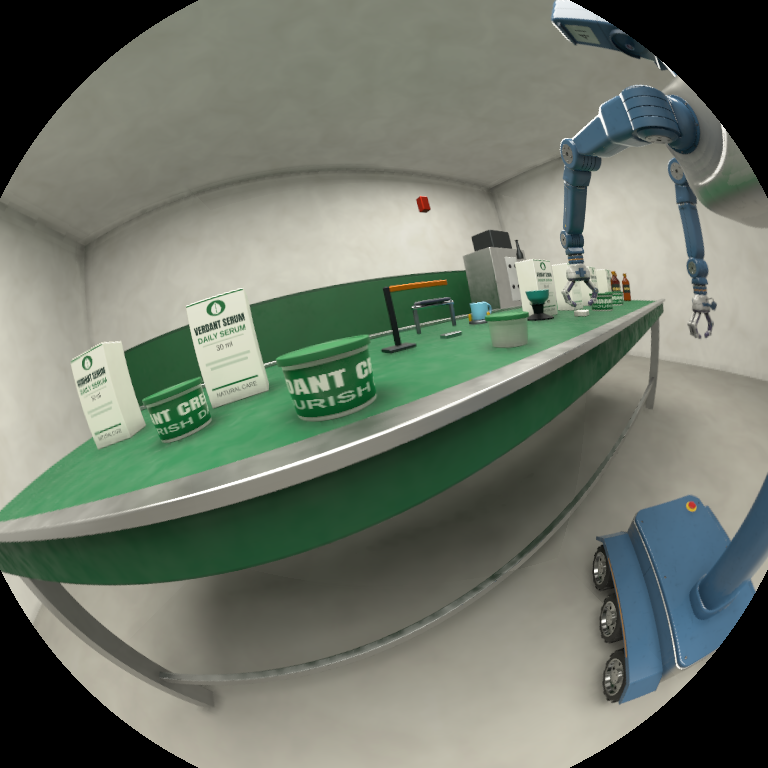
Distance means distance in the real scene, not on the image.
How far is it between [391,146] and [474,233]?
1.953 metres

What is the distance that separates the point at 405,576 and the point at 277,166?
3707mm

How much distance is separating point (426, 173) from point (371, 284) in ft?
7.316

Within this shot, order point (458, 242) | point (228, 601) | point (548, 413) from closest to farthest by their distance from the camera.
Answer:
point (548, 413)
point (228, 601)
point (458, 242)

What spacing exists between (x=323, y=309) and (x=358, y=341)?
237.0 cm

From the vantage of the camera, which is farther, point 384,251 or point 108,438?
point 384,251

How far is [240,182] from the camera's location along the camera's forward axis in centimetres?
204.9

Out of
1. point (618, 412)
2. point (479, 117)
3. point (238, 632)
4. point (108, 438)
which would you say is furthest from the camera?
point (479, 117)

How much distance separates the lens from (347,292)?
99.18 inches

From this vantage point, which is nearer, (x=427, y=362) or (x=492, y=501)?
(x=427, y=362)

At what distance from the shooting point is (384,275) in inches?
118.34

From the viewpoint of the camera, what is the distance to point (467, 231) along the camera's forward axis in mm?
3402

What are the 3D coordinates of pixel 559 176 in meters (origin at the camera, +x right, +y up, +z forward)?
(2.575, 3.045, 2.247)

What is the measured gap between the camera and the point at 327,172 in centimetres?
243.9

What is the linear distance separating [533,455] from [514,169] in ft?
13.789

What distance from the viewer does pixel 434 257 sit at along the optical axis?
10.642 ft

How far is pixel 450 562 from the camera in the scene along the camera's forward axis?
2.645 ft

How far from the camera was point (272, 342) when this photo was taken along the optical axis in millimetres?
2303

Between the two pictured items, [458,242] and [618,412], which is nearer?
[618,412]

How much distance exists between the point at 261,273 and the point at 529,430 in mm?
2922

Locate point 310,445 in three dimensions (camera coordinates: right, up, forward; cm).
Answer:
(-5.3, -4.4, 17.5)

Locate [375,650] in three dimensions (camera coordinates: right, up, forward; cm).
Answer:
(-1.9, -60.6, 35.8)

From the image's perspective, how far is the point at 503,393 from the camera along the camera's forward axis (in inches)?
8.64
